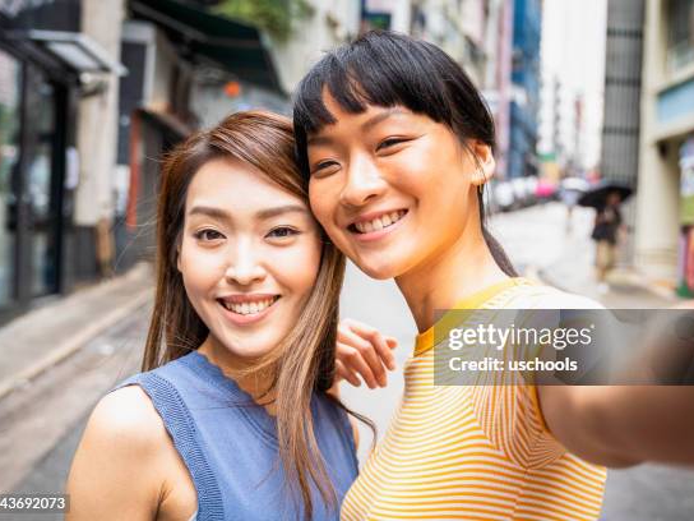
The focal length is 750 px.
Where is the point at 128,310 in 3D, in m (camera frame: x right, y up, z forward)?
(-2.39, -0.55, 8.25)

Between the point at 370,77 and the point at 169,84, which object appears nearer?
the point at 370,77

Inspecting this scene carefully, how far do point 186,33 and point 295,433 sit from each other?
39.7 feet

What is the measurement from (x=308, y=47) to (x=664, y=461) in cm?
1848

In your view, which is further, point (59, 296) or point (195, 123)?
point (195, 123)

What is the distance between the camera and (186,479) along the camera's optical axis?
115 centimetres

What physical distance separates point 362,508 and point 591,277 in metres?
7.79

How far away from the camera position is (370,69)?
1018 mm

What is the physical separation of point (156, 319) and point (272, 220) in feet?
1.23

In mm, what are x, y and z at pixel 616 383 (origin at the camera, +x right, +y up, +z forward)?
(225, -103, 621)

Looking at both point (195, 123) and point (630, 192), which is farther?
point (195, 123)

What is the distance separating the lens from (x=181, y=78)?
47.4 feet

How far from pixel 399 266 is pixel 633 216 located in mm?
9763

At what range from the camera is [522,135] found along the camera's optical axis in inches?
218

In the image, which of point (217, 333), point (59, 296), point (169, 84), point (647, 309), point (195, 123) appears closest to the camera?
point (647, 309)

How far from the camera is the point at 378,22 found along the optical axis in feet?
52.0

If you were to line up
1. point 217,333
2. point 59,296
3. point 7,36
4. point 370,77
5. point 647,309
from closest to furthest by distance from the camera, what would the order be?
point 647,309
point 370,77
point 217,333
point 7,36
point 59,296

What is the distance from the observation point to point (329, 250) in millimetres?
1357

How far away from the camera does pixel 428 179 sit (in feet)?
3.32

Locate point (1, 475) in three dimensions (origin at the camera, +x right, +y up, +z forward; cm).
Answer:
(-163, -101, 358)

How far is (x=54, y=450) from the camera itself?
158 inches

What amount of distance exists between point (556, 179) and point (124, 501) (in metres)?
2.84

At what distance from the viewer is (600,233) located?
9501 millimetres
